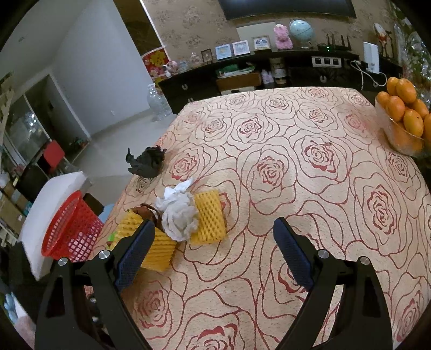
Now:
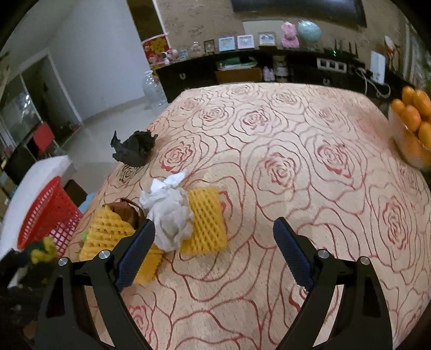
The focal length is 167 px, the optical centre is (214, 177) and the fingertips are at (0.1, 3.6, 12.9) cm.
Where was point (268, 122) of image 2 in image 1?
[261, 129]
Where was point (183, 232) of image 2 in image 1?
[190, 225]
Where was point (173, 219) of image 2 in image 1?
[183, 216]
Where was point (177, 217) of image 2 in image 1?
[186, 214]
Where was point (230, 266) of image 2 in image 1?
[229, 251]
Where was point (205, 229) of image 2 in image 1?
[208, 223]
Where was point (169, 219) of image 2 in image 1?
[180, 216]
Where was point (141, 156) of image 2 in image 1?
[154, 169]
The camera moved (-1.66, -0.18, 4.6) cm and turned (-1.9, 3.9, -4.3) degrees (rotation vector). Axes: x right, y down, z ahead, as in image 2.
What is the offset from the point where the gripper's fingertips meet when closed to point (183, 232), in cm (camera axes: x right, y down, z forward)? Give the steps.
Match in image 1: (190, 225)
Lens distortion: small
Corrected for the turn = (190, 225) rotated by (1.9, -3.9, 4.3) degrees = (175, 217)
Disparity in y = 217 − 232 = -15 px
Pixels from centre = 217 − 177 = 40 px
Depth = (focal length × move down − pixels from centre × move ahead) ÷ disparity = (167 × (-0.18) − 40 × 4.6) ÷ (-15) = (-30.06 − 184) ÷ (-15) = -214.06 ÷ (-15) = 14.3 cm
Right of the camera ≈ -2.8 cm
Down from the camera ≈ 5.0 cm
From the fingertips = (right, down, depth) − fingertips = (-2.8, 5.0, 14.3) − (0.1, 3.6, 12.9) = (-2.9, 1.4, 1.4) cm
Between the fingers? maybe
